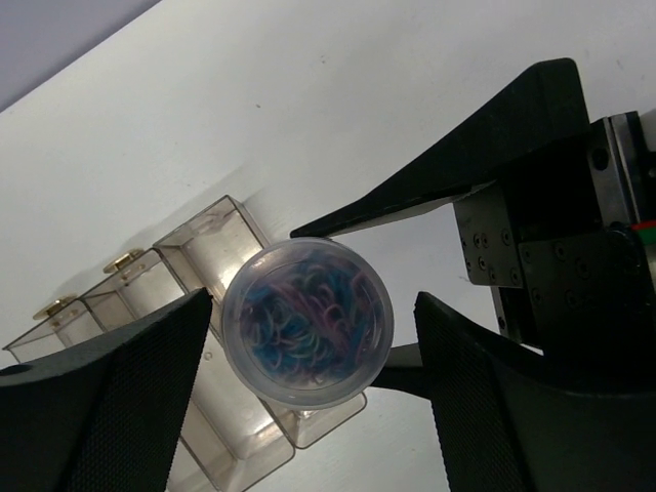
lens-to-spot at pixel (386, 272) distance (centimeters) = 42
lens-to-spot at pixel (517, 145) distance (centimeters) = 11
lens-to-spot at pixel (548, 63) distance (centimeters) = 9
lens-to-spot at pixel (326, 98) distance (centimeters) = 41
lens-to-spot at pixel (187, 384) distance (centimeters) = 13
lens-to-spot at pixel (32, 38) distance (centimeters) = 35
the spot at pixel (205, 395) camera depth (centimeters) = 41
the spot at pixel (205, 395) → the spot at pixel (517, 145) length (centimeters) = 40
